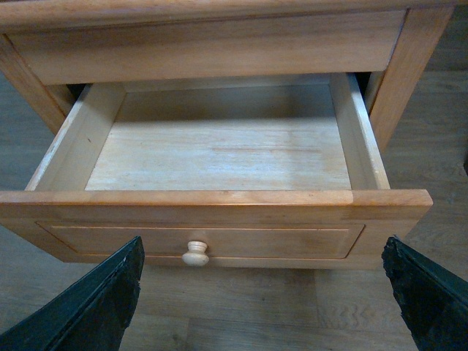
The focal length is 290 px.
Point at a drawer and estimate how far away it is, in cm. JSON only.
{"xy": [260, 168], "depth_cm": 36.5}
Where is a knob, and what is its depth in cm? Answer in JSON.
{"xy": [195, 257], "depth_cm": 26.4}
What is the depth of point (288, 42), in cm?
26.8
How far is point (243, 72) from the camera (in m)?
0.296
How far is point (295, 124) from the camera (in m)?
0.401
